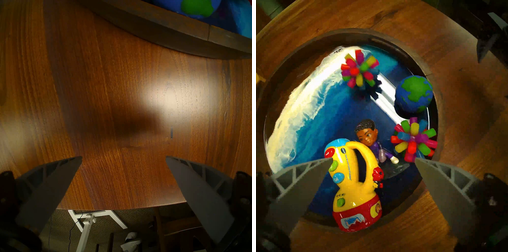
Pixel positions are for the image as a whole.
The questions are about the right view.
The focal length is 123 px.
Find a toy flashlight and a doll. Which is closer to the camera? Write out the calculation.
Toy flashlight: pixel (355, 186), depth ≈ 18.2 cm
Doll: pixel (370, 139), depth ≈ 20.4 cm
Comparison: 18.2 < 20.4
Closer to the camera: toy flashlight
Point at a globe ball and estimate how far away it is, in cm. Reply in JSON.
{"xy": [413, 93], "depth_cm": 18.1}
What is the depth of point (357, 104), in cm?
26.1
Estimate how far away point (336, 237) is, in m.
0.237
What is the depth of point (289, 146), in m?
0.267
